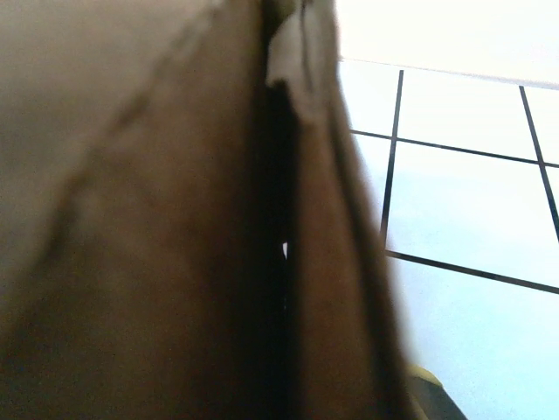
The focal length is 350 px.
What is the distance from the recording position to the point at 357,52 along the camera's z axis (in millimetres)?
335

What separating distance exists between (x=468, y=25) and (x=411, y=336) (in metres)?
0.284

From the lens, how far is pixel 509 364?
6.15 inches

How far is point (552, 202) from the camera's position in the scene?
0.702 feet

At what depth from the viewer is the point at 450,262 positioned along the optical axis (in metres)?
0.189

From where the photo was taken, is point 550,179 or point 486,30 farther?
point 486,30

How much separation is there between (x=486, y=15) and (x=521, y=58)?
0.174ft

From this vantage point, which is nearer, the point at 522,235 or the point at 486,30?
the point at 522,235

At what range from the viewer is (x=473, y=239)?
0.650ft

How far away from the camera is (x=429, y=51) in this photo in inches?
12.73

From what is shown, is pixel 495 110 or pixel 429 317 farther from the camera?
pixel 495 110

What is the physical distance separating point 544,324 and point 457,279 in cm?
4.3

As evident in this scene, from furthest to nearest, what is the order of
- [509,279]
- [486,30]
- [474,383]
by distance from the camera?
[486,30]
[509,279]
[474,383]

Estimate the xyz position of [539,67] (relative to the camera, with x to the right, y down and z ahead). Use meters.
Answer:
(0.235, -0.131, 0.308)

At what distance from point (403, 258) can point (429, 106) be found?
14.9 centimetres

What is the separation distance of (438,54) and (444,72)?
0.087 ft

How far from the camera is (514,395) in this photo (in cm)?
14.8

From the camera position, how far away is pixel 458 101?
279 millimetres

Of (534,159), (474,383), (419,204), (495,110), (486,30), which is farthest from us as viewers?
(486,30)

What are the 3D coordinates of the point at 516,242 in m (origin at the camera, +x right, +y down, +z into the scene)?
(0.136, 0.017, 0.196)

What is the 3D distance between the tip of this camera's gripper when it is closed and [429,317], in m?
0.107

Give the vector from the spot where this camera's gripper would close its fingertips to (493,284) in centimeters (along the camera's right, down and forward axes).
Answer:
(11.1, 0.3, 8.7)

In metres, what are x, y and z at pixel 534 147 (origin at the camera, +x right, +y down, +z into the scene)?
(0.184, -0.047, 0.245)

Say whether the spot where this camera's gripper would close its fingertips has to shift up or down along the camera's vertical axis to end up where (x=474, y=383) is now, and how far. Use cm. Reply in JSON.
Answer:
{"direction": "down", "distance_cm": 4.1}

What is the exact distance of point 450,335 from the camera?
165 millimetres

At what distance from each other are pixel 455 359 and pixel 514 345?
0.030 metres
